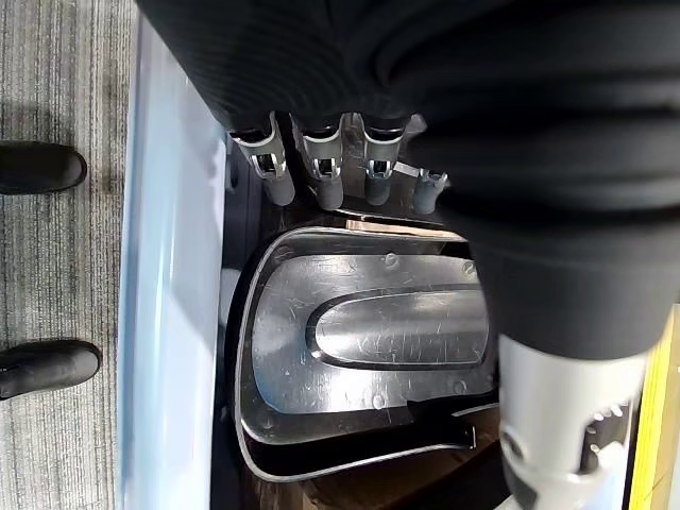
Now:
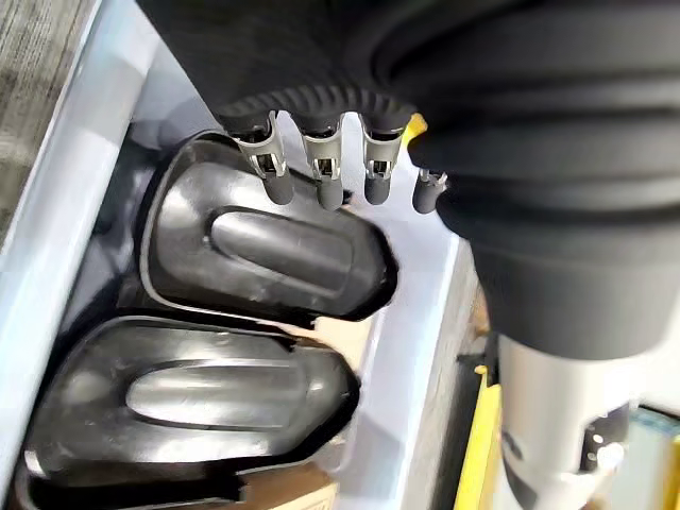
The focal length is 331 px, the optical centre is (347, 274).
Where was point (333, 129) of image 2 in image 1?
on the gripper
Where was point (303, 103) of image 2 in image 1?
on the gripper
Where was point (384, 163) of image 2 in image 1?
on the gripper
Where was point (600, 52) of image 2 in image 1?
on the gripper
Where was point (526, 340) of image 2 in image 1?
on the gripper
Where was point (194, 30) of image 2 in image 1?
on the gripper
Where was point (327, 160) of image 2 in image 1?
on the gripper
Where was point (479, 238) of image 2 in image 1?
on the gripper
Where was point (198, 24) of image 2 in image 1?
on the gripper
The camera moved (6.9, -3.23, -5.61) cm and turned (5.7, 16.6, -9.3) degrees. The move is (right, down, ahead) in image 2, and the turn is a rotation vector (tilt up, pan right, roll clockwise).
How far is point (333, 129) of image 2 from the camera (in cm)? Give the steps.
Same point in image 1: it moves with the camera, so can't triangulate
Depth by eye ≈ 14.1 cm
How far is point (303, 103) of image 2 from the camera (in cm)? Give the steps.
Same point in image 1: it moves with the camera, so can't triangulate
Depth by eye ≈ 8.3 cm
